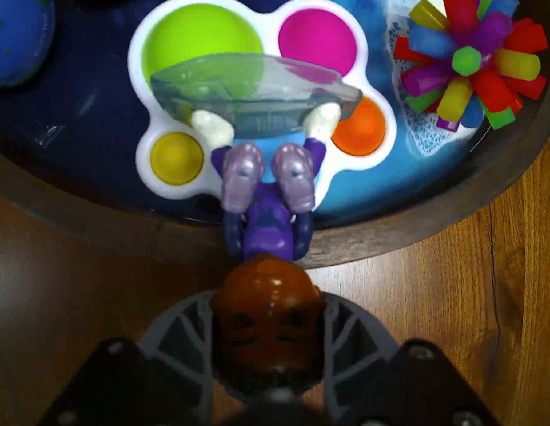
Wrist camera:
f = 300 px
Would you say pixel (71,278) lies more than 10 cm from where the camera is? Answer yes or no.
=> yes
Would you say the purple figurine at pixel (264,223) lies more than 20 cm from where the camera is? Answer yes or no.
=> no
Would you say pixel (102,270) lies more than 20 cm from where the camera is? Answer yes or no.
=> no
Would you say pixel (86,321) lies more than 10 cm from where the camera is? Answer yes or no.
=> yes
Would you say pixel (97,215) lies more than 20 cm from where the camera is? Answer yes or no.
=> no
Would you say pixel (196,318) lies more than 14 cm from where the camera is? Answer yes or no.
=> no
